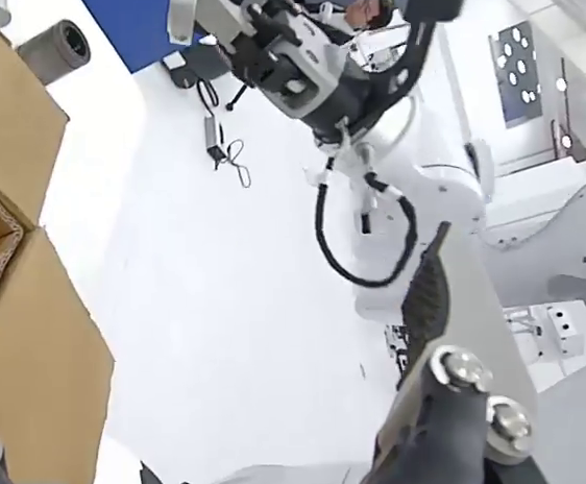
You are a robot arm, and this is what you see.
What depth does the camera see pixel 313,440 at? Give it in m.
about 3.13 m

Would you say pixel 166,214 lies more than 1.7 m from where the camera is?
yes

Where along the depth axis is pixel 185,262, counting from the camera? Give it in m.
about 2.25 m

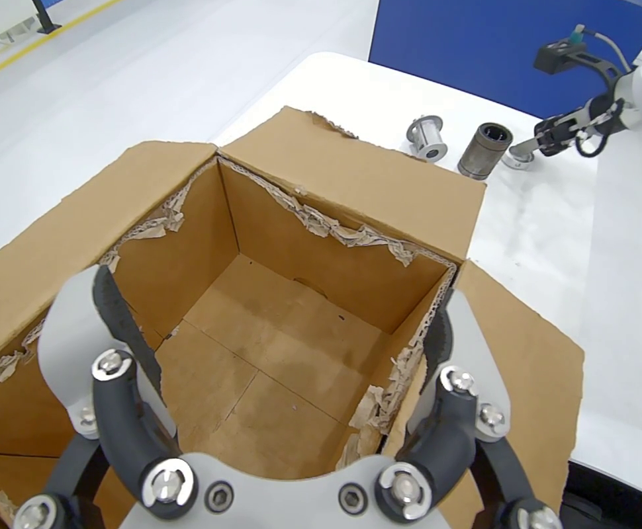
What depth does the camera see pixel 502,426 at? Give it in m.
about 0.08 m

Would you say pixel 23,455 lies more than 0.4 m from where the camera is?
no

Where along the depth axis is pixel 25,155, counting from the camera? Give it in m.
about 1.38 m

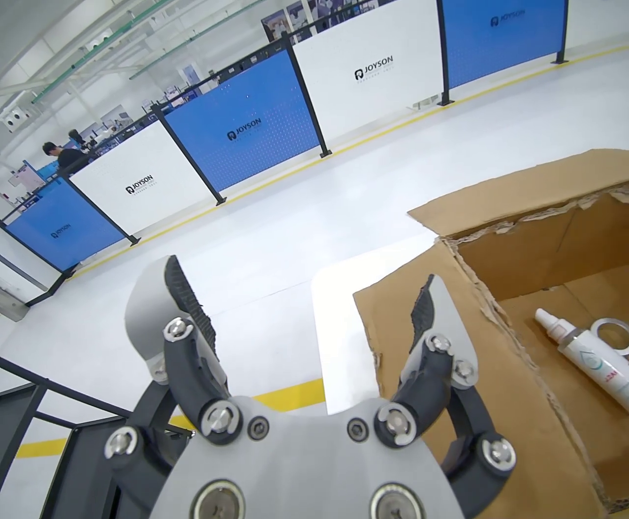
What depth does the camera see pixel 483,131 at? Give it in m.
about 2.00 m

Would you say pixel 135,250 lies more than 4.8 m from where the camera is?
no

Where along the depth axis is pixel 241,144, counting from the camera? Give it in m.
about 2.63 m

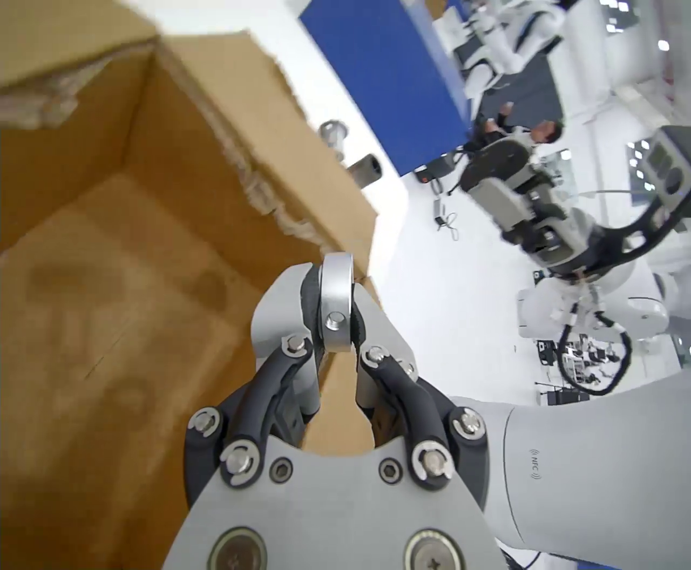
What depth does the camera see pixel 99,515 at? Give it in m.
about 0.19 m

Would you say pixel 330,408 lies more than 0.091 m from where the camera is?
yes

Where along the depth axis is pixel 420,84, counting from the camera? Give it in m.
about 0.78 m

